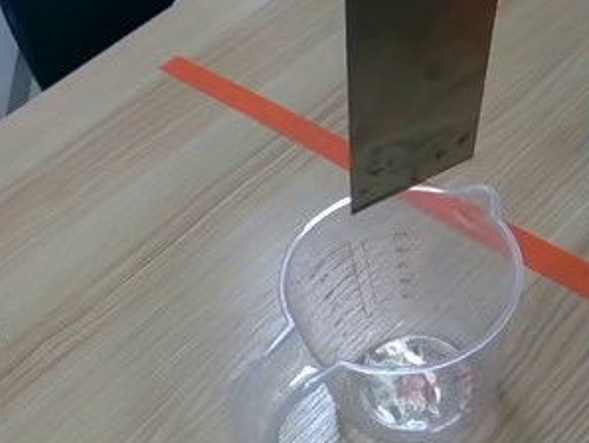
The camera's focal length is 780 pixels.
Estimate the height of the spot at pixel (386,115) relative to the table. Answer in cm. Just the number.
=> 15.9
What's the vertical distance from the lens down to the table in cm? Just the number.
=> 32.2
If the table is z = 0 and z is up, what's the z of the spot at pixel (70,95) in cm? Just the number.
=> 0.0
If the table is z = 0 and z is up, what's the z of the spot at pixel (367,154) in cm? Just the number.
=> 14.9
